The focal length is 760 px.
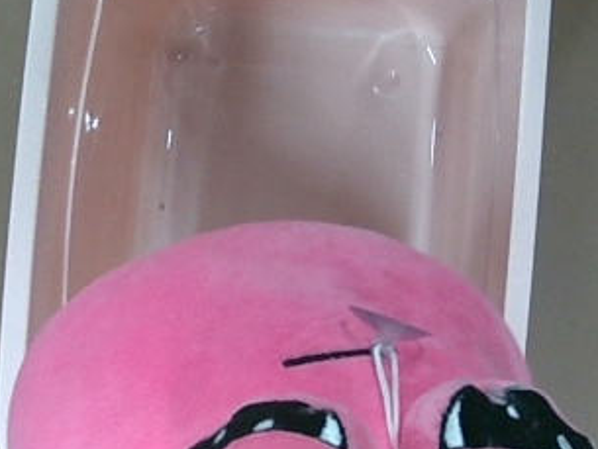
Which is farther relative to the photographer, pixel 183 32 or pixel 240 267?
pixel 183 32

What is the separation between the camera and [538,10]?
0.361 metres

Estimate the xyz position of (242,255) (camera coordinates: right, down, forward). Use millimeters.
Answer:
(-17, 10, 239)

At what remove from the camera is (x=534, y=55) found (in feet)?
1.173

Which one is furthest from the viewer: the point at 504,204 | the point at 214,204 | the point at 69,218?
the point at 214,204

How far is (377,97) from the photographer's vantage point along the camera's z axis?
0.497 meters

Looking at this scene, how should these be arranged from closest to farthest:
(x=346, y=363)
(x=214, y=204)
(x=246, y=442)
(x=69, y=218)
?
(x=246, y=442) < (x=346, y=363) < (x=69, y=218) < (x=214, y=204)

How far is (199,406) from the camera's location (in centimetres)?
19.9

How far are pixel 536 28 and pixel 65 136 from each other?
23.1cm

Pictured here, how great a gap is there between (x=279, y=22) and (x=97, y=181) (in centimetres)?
16.2

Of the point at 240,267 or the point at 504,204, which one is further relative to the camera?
the point at 504,204

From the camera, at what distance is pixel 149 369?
0.212 m

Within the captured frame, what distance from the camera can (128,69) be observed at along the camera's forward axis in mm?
464

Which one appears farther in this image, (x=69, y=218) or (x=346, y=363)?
(x=69, y=218)

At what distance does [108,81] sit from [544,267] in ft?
0.944

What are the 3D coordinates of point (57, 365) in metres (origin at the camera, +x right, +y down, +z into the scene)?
(-0.072, 0.042, 0.227)

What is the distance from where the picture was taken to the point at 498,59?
1.301ft

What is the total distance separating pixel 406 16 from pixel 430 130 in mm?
72

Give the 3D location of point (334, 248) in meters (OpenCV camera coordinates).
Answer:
(0.011, 0.008, 0.240)

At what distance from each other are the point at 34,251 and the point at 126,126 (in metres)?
0.135

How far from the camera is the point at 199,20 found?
500 millimetres

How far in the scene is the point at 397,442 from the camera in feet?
0.590

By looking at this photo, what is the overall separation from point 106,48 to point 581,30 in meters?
0.299
